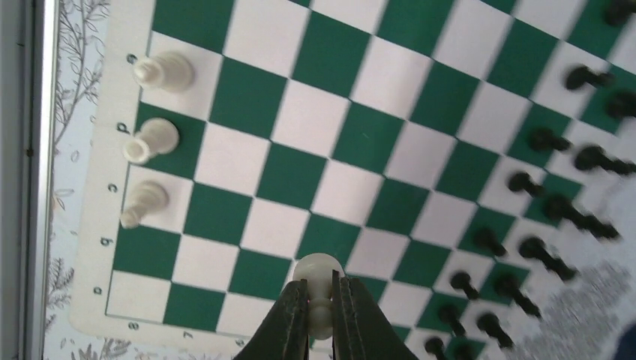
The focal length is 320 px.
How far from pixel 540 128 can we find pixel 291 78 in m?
0.164

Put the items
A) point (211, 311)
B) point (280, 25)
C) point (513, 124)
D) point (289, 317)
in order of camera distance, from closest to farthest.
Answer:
point (289, 317)
point (280, 25)
point (513, 124)
point (211, 311)

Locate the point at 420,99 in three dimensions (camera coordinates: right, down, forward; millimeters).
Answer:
(60, -50, 192)

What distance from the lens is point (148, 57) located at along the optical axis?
16.7cm

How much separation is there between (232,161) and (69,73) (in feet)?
0.307

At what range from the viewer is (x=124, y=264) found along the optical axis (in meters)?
0.206

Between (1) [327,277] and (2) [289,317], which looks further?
(1) [327,277]

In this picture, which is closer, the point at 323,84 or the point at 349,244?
the point at 323,84

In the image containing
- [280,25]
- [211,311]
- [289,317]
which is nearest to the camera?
[289,317]

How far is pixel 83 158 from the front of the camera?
18.1cm

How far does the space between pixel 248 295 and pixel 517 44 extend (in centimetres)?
23.5

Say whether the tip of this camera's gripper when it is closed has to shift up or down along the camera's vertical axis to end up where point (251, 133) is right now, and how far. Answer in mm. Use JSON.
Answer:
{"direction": "up", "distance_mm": 62}

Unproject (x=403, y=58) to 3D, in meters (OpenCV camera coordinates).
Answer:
(0.048, -0.071, 0.183)

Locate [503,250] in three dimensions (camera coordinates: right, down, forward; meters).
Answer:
(0.133, 0.048, 0.230)

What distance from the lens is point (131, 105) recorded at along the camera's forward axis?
0.174 meters

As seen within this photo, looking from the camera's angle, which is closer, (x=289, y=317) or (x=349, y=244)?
(x=289, y=317)

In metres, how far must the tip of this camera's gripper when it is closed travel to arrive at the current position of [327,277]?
0.006

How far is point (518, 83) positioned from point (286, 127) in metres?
0.144

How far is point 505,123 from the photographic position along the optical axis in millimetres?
204

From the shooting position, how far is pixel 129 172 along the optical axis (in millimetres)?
186

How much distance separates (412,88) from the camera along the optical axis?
0.621ft

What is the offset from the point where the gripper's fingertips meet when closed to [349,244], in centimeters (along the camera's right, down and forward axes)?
(1.8, 0.9, 12.6)

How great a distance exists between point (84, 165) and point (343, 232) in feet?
0.526

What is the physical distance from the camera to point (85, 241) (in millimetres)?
198

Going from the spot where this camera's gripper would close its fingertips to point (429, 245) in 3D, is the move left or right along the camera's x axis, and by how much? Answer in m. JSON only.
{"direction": "right", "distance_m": 0.077}

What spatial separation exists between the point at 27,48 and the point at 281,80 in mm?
139

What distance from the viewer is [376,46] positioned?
7.03 inches
